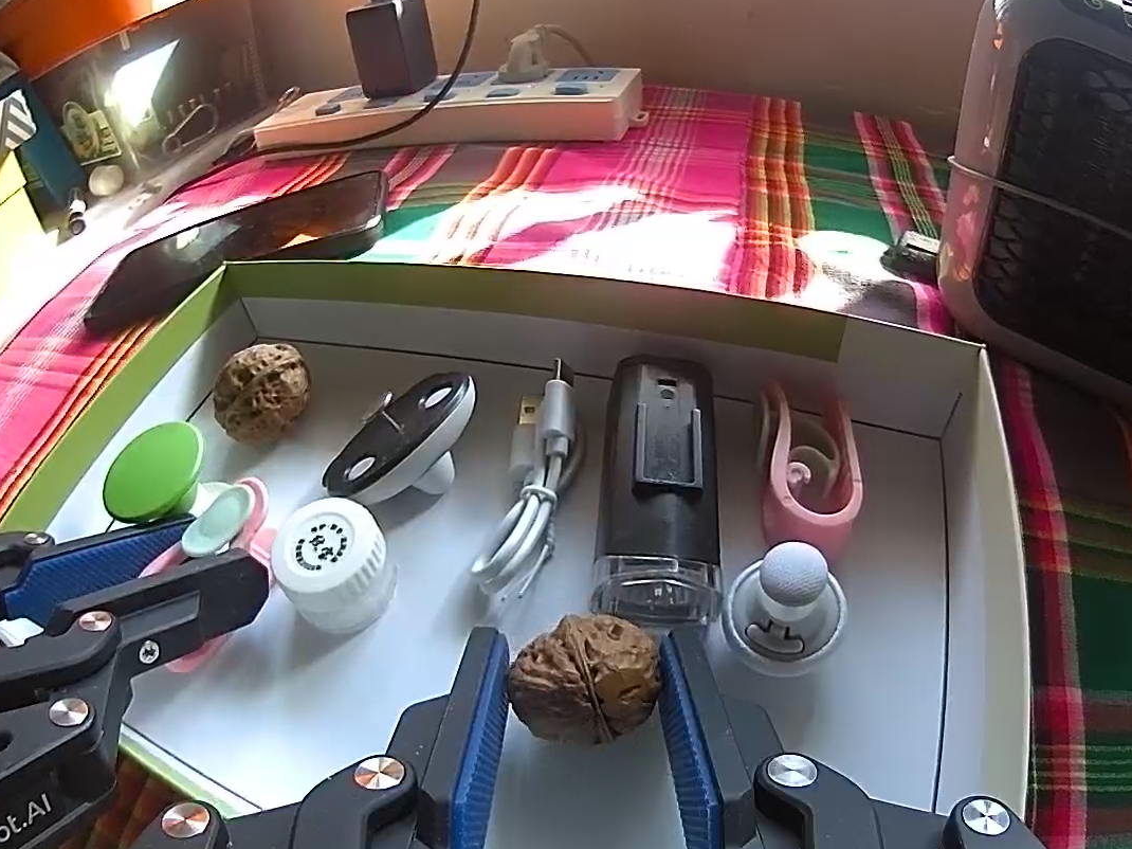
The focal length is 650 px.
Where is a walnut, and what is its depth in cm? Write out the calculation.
Position in the image: (584, 684)
Opposite edges: (509, 679), (659, 679)
Size in the image = 659 − 509 = 150 px
Real size ≈ 2.5 cm
Distance = focal length × real size ÷ size in the image = 650 × 2.5 ÷ 150 = 10.8 cm
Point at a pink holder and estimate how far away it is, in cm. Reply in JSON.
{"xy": [814, 479], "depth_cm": 14.3}
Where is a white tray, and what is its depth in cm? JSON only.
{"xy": [919, 708], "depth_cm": 11.9}
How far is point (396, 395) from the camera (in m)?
0.192
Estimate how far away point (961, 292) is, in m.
0.182
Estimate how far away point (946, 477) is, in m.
0.153
